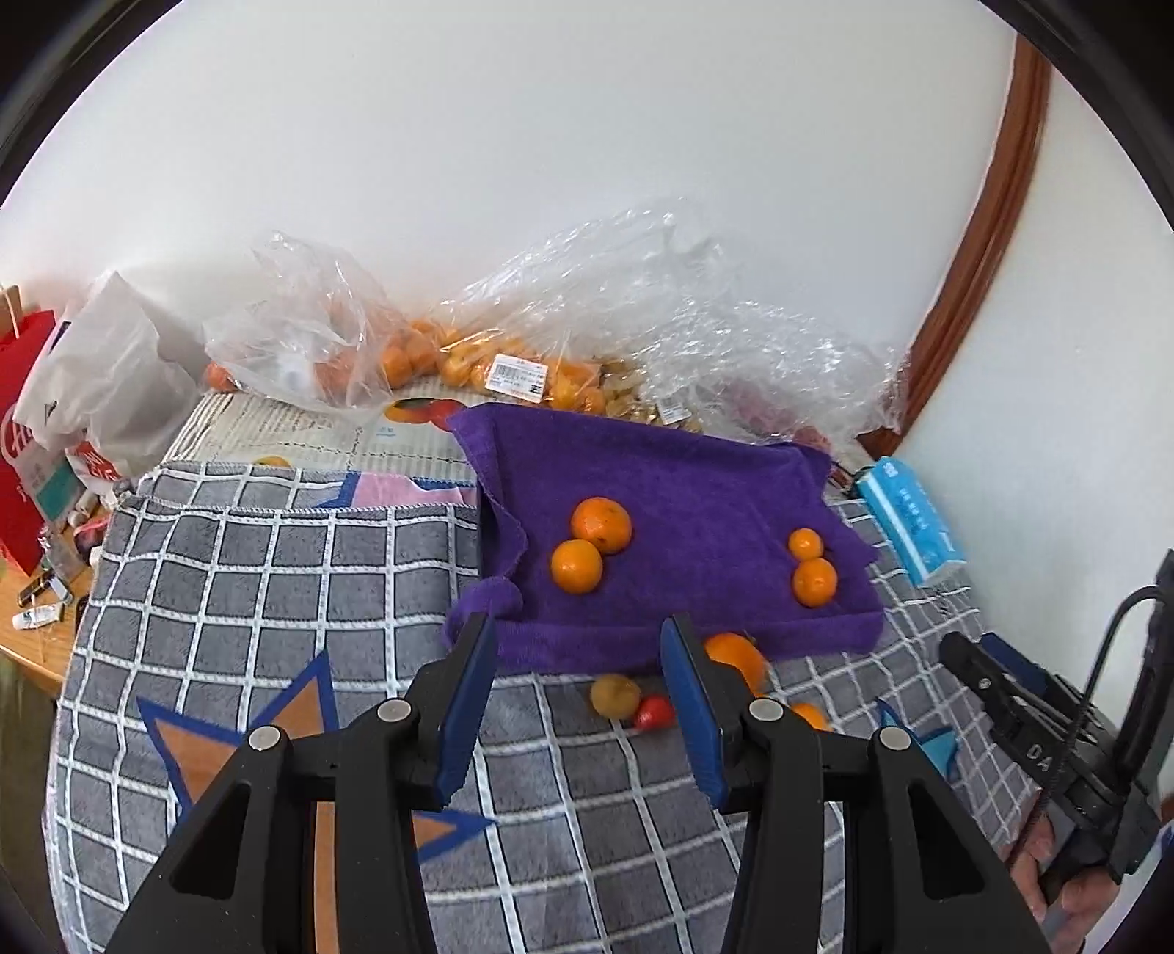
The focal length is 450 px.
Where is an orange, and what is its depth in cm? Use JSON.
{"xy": [577, 564], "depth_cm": 27.3}
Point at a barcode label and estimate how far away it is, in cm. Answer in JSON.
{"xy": [519, 379], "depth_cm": 41.3}
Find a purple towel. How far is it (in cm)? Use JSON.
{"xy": [715, 511], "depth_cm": 38.7}
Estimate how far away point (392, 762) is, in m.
0.063
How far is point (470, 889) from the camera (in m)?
0.148
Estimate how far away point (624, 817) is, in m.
0.195
